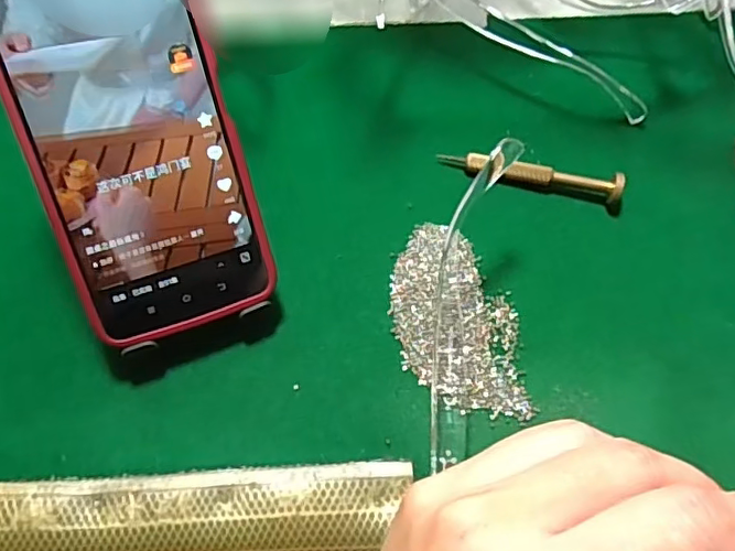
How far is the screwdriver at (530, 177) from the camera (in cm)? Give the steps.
Edge pixels: (437, 161), (625, 188)
Real size across the line of sight ≈ 9.5 cm
Size in the image = √((625 − 437)² + (188 − 161)²) = 190 px
Focal length ≈ 620 px
Depth = focal length × real size / size in the image = 620 × 9.5 / 190 = 31.0 cm
